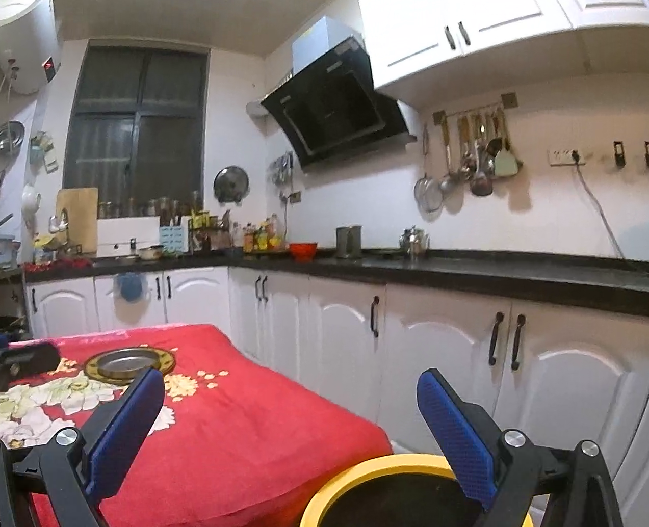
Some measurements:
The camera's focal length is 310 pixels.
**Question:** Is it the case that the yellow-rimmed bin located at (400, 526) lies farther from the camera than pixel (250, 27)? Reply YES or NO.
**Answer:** NO

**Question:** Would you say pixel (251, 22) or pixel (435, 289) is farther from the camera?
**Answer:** pixel (251, 22)

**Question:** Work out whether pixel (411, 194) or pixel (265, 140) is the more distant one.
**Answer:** pixel (265, 140)

